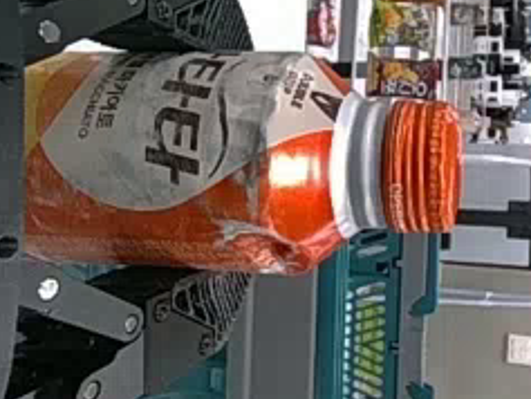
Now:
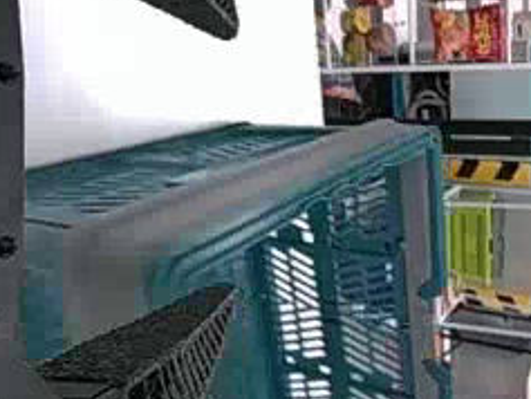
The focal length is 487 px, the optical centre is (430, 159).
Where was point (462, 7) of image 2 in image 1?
hidden
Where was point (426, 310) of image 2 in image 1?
[417, 327]
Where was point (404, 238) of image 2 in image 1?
[402, 255]
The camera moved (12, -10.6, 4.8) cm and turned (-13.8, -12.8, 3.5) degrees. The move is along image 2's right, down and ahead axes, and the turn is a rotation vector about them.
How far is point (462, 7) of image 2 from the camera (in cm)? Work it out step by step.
Match in image 1: hidden, so can't triangulate
Depth ~ 146.6 cm
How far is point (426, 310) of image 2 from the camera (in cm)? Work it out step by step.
Match in image 1: (417, 327)
Lens distortion: small
With the camera's turn undone = (417, 327) rotated by (13.8, 12.8, -3.5) degrees = (532, 202)
Disparity in y = 202 - 310 = -108 px
Pixels from centre = 202 - 159 = 43 px
Depth = (focal length * move down - pixels from centre * move ahead) / disparity = (487 * (-10.6) - 43 * 4.8) / (-108) = (-5162.2 - 206.4) / (-108) = -5368.6 / (-108) = 49.7 cm
